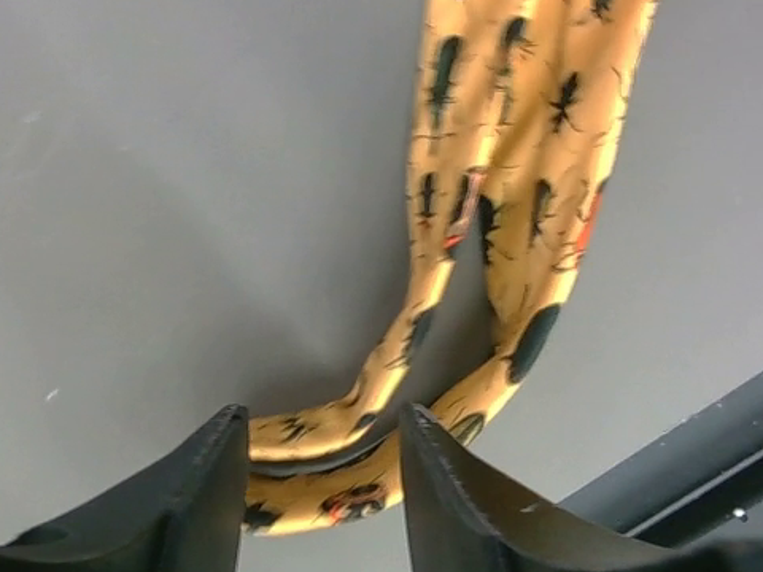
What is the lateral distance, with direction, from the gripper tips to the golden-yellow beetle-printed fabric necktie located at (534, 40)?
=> Something like 5.8 cm right.
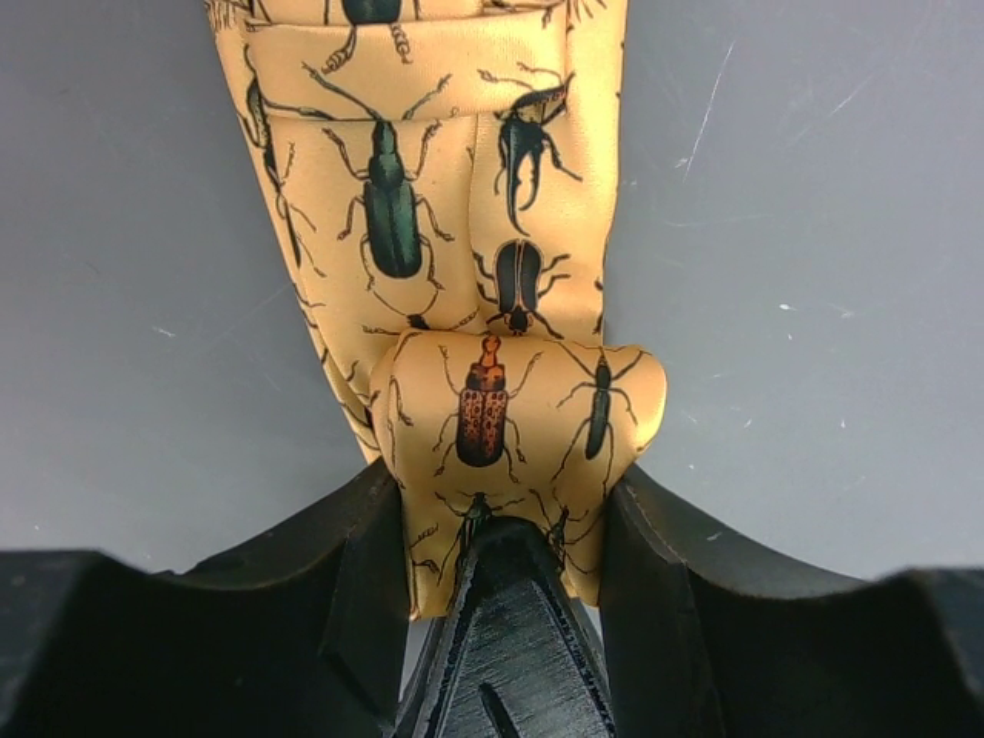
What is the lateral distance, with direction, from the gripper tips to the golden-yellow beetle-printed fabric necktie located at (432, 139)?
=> Something like 1.1 cm left.
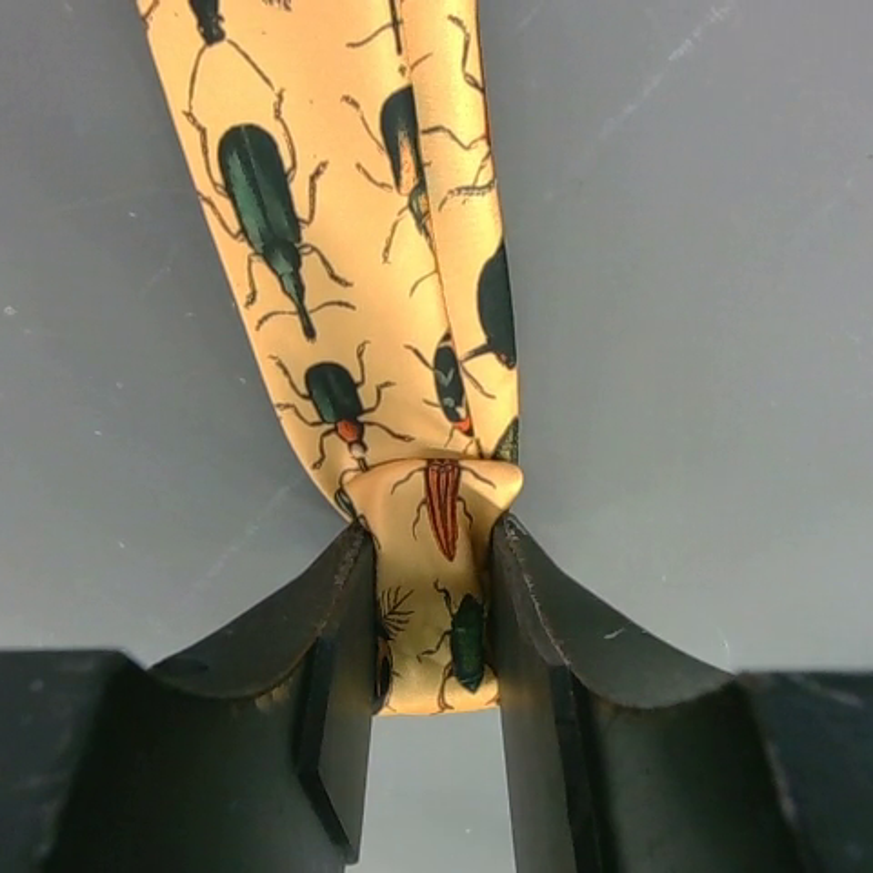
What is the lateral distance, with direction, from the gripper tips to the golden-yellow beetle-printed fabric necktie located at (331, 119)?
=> Something like 1.6 cm left.
